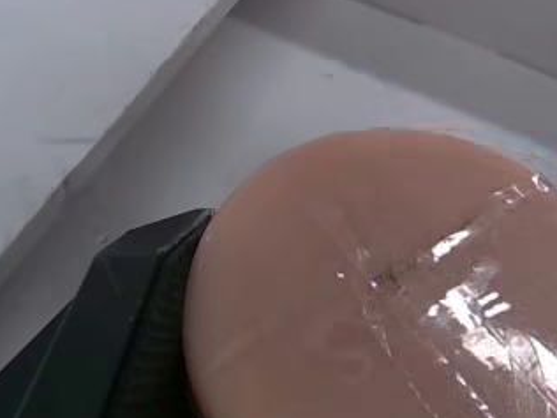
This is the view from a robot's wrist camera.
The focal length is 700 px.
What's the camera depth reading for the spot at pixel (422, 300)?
roughly 0.075 metres
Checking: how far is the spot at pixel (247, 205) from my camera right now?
roughly 0.083 metres
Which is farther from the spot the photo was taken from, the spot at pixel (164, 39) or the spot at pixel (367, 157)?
the spot at pixel (164, 39)
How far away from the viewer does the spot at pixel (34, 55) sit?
roughly 0.108 metres
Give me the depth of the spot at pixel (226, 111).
roughly 0.151 metres
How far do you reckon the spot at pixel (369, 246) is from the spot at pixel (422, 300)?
roughly 0.009 metres
